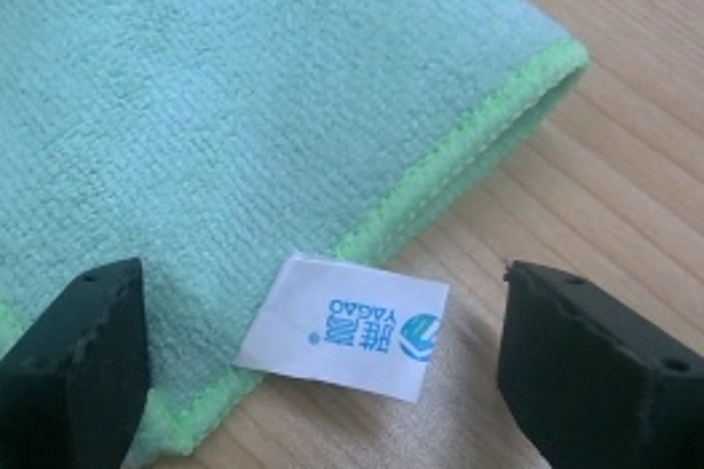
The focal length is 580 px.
The small white tag at 349,317: how wide? Use a full sentence. Answer: Width-wise, the small white tag at 349,317 comes in at 2 cm.
Estimate the real-world distance between the small white tag at 349,317 and the cloth at 210,108. Use a full sentence. Answer: The segment joining the small white tag at 349,317 and the cloth at 210,108 has a length of 5 cm.
